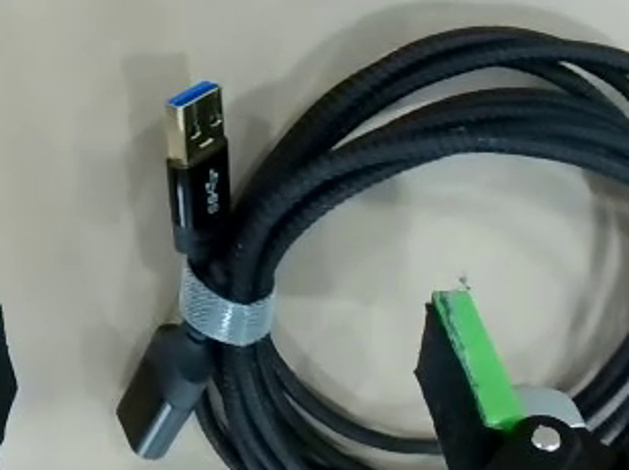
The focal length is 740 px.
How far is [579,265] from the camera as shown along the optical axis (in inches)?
6.98

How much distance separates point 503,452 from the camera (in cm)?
10.2

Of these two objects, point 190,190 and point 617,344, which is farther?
point 617,344

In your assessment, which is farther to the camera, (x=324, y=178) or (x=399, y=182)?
(x=399, y=182)

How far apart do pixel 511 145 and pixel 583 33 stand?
34 mm

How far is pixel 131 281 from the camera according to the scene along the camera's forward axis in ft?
0.53

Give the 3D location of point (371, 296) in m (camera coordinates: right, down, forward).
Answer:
(0.013, 0.014, 0.172)

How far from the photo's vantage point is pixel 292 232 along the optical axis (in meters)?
0.14

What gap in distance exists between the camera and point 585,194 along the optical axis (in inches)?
6.67

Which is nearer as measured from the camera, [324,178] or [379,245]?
[324,178]

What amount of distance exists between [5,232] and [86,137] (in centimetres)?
3.0

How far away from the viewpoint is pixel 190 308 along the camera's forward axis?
0.483 ft

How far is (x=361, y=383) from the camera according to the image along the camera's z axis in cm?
18.2

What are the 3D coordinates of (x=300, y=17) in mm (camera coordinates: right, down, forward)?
(-2, -44, 144)

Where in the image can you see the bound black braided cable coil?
(483, 235)

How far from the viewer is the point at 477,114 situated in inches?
5.67

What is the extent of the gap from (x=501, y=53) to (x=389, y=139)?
3.0cm
